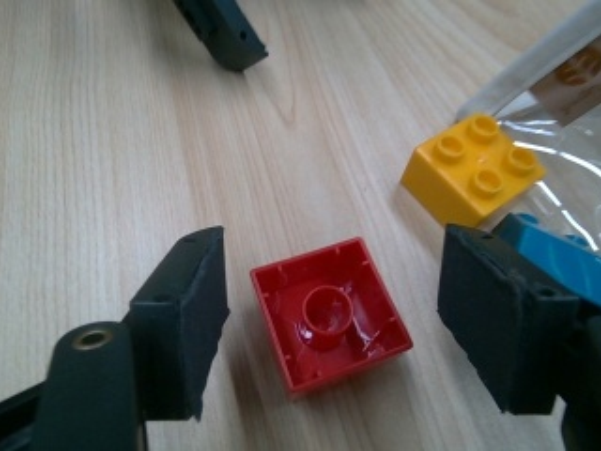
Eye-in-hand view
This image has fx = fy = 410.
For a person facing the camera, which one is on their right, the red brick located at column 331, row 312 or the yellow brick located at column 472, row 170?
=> the red brick
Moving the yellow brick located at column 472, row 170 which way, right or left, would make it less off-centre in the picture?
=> left
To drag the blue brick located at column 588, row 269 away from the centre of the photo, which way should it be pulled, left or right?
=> right
